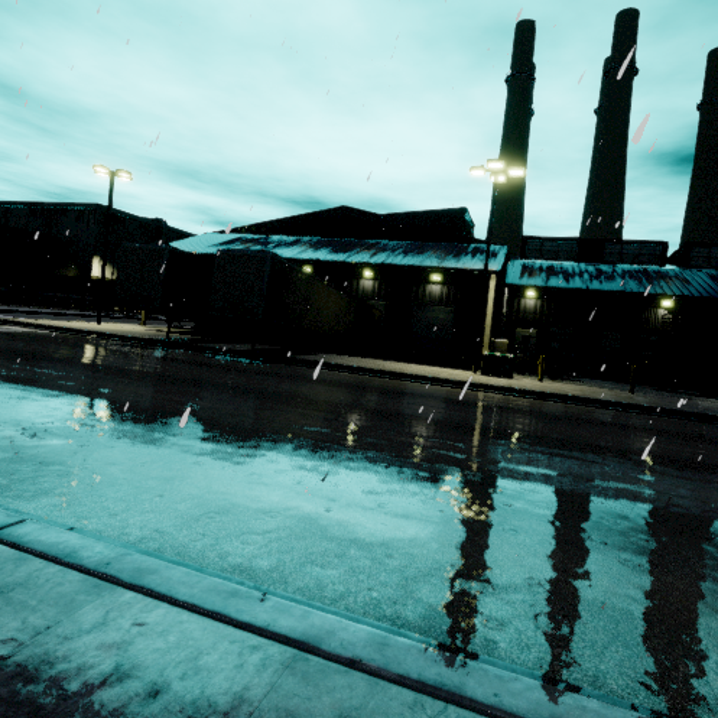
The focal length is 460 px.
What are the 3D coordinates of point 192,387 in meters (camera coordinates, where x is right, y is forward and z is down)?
(-4.18, 11.96, 0.69)

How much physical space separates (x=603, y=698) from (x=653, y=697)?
16.4 inches

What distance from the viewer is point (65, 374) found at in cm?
1206

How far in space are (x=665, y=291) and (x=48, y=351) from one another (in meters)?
31.6

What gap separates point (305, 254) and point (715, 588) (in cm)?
2757

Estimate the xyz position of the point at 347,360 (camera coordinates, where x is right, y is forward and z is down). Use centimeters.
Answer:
(-50, 2208, 1)

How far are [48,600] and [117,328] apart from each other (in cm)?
2893

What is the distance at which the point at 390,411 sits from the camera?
11.4m

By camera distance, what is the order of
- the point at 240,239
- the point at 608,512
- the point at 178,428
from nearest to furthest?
1. the point at 608,512
2. the point at 178,428
3. the point at 240,239

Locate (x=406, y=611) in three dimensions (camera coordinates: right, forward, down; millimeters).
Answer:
(354, 3451, 1819)

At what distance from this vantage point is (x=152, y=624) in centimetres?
270

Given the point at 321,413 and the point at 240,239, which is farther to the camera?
the point at 240,239

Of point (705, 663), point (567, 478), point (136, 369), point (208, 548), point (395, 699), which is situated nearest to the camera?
point (395, 699)

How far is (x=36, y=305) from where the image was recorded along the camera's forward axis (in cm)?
5199

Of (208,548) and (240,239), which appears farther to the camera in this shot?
(240,239)

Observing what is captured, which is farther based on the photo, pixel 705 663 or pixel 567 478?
pixel 567 478

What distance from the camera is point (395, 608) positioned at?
3474mm

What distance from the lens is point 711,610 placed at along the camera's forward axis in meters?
3.80

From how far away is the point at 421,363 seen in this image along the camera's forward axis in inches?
1272

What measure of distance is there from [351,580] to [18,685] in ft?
7.14

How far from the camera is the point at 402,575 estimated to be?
3.93 m

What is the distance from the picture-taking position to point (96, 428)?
24.5 ft

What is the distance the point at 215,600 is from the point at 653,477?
7478 millimetres
